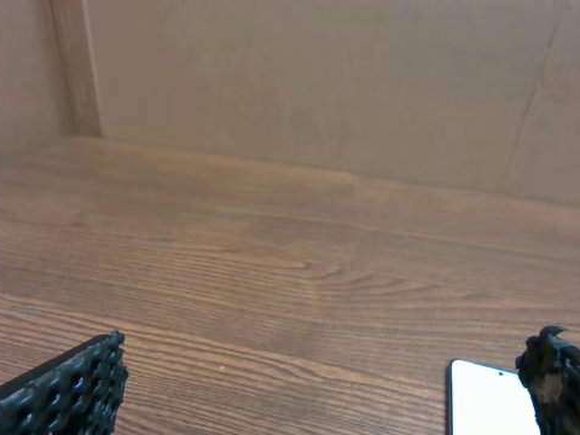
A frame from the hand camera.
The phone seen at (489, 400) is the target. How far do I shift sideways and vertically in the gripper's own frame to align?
Shift 128 millimeters to the right and 169 millimeters down.
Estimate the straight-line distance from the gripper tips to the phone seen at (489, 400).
The phone seen at (489, 400) is 245 millimeters away.
